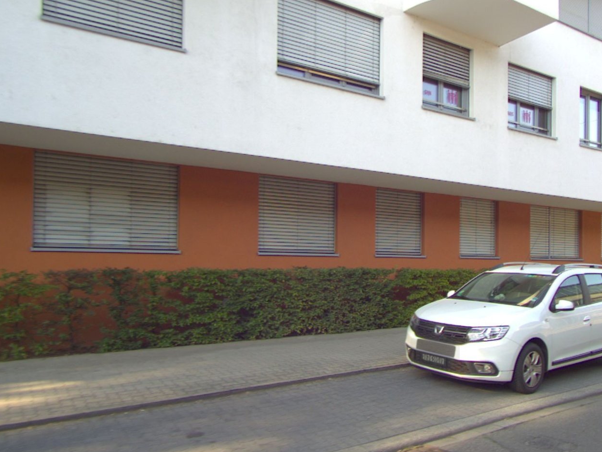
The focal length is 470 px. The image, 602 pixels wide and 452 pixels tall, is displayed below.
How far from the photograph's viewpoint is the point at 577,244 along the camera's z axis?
49.9 ft

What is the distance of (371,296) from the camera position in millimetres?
10023

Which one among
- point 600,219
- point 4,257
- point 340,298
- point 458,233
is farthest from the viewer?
point 600,219

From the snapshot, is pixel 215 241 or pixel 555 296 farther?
pixel 215 241

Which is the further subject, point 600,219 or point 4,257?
point 600,219

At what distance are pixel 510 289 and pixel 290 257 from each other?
14.4 feet

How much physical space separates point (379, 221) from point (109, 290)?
618cm

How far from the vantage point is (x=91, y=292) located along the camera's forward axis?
26.7 feet

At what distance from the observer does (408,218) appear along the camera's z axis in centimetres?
1182

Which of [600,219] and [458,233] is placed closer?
[458,233]

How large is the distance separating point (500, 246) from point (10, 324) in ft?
38.7

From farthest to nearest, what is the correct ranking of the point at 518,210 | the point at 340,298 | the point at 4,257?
the point at 518,210
the point at 340,298
the point at 4,257

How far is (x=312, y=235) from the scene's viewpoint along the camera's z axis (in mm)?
10403

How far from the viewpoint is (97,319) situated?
8138mm

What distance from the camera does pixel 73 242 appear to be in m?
8.11

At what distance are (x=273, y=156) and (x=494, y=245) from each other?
7894mm

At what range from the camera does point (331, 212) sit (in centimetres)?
1066

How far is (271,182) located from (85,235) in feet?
12.1

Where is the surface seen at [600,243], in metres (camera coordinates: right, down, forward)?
(10.37, 0.57, 16.08)

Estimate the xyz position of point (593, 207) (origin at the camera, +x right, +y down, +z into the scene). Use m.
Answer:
(9.65, -0.59, 15.37)

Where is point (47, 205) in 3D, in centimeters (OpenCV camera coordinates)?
(-415, -31, 799)

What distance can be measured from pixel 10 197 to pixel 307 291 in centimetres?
522

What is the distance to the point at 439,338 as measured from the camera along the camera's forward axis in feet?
19.3
